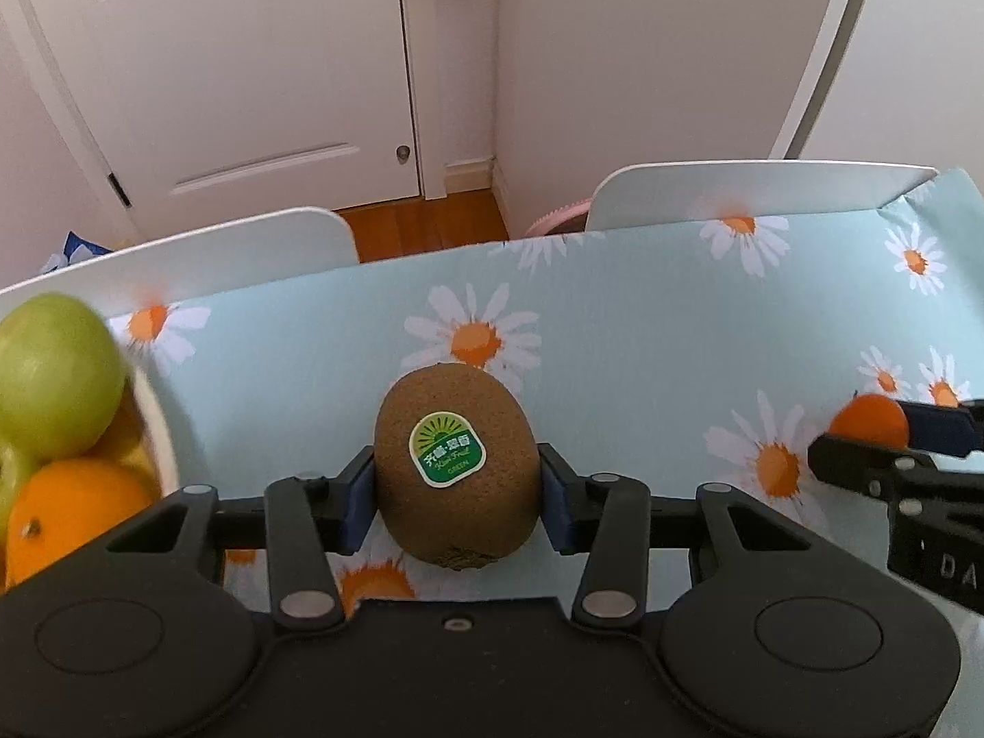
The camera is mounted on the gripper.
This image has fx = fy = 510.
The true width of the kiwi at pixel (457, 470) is 4.4 cm.
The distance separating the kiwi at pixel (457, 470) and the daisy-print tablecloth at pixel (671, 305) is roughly 13.2 cm.
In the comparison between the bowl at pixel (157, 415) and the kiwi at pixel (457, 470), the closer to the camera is the kiwi.
